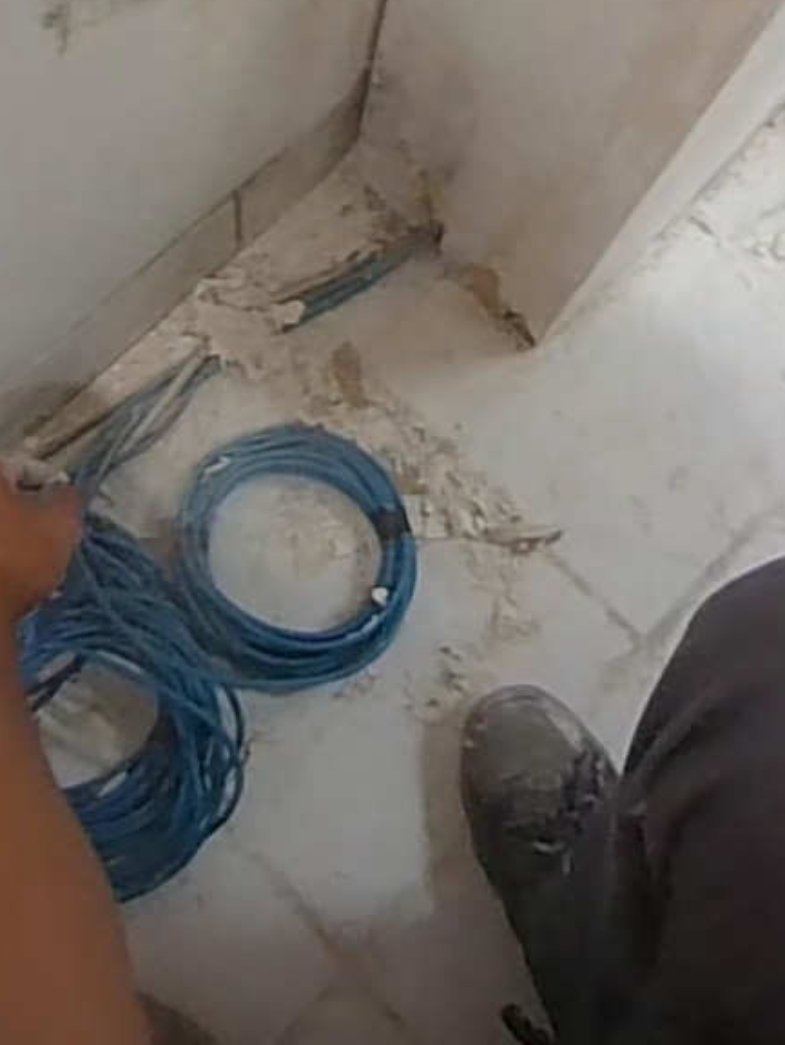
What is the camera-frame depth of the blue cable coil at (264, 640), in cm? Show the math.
Opposite edges: (295, 423), (295, 691)
Physical span parallel to the image plane ≈ 19.3 cm
Span in pixels = 691 - 423 = 268 px
Focal length ≈ 1080 px
Distance = focal length * physical span / span in pixels = 1080 * 19.3 / 268 = 77.8 cm
